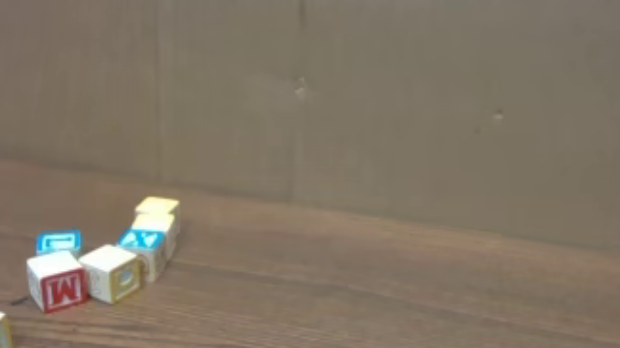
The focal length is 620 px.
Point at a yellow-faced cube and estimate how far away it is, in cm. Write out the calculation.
Location: (111, 264)
Edge pixels: (106, 245), (121, 298)
Apparent span = √((121 − 106)² + (298 − 245)²) = 55 px
Physical span ≈ 4.1 cm
Distance from the camera = focal length × physical span ÷ apparent span = 620 × 4.1 ÷ 55 = 46.2 cm
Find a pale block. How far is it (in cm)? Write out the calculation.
Location: (52, 270)
Edge pixels: (29, 288), (84, 274)
Apparent span = √((84 − 29)² + (288 − 274)²) = 57 px
Physical span ≈ 3.8 cm
Distance from the camera = focal length × physical span ÷ apparent span = 620 × 3.8 ÷ 57 = 41.3 cm
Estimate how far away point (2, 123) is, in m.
0.69
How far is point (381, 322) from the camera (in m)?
0.46
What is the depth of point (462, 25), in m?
0.55
